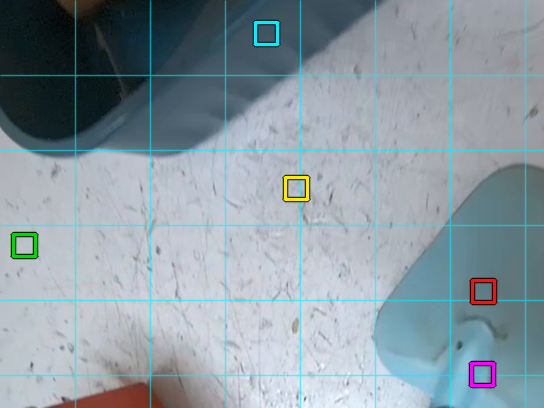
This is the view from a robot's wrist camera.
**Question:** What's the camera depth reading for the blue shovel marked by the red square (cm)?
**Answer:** 17.5 cm

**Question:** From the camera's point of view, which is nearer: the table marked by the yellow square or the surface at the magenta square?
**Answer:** the surface at the magenta square

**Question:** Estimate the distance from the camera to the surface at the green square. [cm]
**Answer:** 32.7 cm

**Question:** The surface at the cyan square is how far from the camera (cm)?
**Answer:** 19.0 cm

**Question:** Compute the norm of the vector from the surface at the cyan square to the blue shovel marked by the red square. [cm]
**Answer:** 11.6 cm

